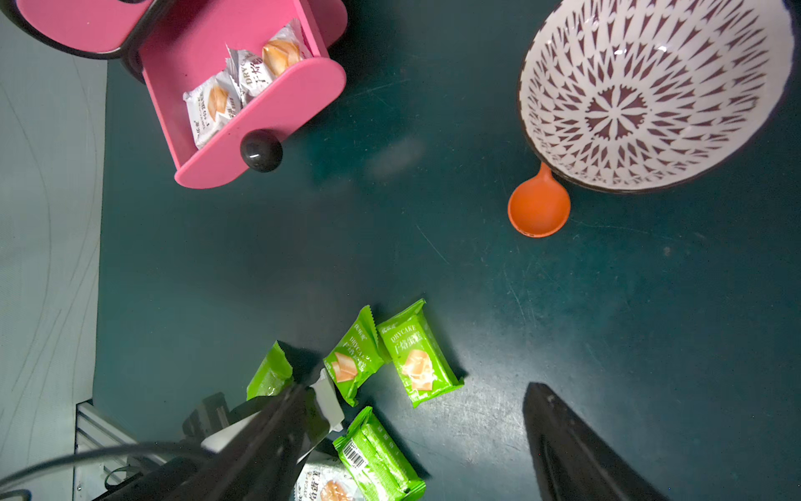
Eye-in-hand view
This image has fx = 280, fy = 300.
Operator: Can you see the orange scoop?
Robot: Yes
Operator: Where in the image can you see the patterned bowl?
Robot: (650, 87)
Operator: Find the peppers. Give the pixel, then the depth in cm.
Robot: No peppers in view
